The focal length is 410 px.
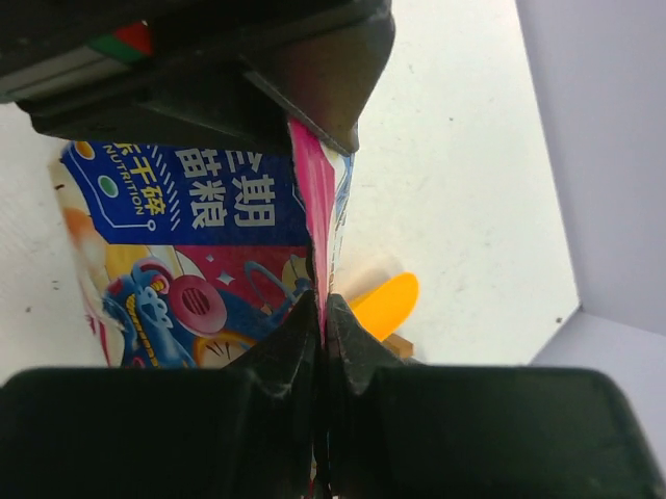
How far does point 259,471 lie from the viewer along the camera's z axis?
0.04 meters

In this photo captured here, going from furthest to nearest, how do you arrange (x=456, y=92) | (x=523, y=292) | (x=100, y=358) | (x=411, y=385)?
(x=523, y=292) > (x=456, y=92) > (x=100, y=358) > (x=411, y=385)

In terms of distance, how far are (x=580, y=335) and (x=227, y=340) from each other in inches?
30.43

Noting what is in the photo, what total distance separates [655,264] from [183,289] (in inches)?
27.73

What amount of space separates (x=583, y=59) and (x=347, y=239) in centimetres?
39.1

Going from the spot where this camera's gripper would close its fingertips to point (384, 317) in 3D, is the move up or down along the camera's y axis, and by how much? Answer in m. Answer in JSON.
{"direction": "down", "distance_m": 0.058}

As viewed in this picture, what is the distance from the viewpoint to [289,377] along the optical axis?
7.1cm

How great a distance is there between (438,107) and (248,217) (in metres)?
0.41

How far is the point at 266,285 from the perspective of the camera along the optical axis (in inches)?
6.53

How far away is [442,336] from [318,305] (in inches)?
19.51

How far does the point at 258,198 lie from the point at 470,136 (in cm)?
45.5

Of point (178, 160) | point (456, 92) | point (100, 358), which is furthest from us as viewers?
point (456, 92)

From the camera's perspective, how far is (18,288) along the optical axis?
1.017 feet

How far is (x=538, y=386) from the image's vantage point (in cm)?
3.3

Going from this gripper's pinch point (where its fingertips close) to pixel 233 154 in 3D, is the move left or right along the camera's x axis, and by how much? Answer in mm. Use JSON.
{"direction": "left", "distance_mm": 33}

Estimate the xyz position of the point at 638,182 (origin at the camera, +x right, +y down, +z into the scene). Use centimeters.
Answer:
(42.6, -9.1, 56.1)

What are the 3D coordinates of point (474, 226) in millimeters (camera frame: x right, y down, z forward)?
(199, -31, 569)

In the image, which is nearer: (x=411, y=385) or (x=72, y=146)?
(x=411, y=385)

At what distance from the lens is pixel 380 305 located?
44.4 centimetres

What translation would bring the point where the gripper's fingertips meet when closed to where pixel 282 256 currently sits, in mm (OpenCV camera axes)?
(-16, -16, 9)

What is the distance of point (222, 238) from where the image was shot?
6.64 inches

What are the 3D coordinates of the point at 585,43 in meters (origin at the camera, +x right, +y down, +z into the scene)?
(0.320, -0.258, 0.509)

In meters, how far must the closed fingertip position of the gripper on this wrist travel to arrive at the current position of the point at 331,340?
0.05

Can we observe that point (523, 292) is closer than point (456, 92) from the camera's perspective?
No

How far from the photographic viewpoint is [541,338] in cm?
71.3

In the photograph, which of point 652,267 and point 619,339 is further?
point 619,339

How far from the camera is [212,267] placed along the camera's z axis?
0.18 metres
